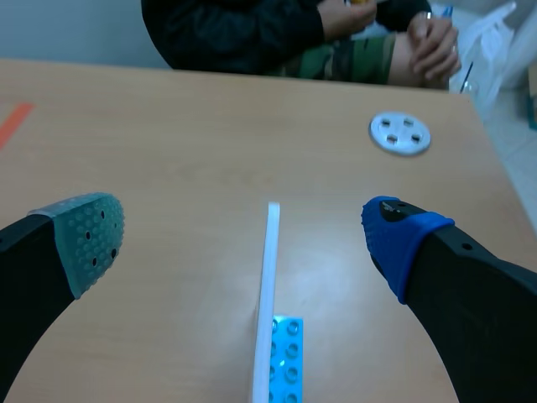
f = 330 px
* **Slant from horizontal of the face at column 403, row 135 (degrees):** 6°
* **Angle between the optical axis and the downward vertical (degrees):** 35°
